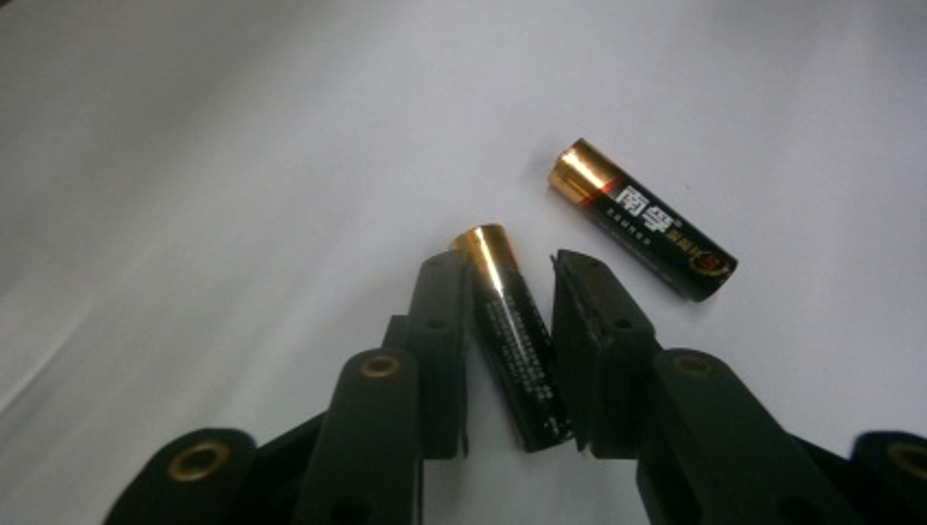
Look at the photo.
(1) How wide is the battery at (622, 206), so I know how far to open the claw? Answer in a sentence.
Solution: That'd be about 1.4 cm.
(2) How far does the battery at (622, 206) extend at its longest? Answer in a sentence.
Solution: It's 4.9 cm long.
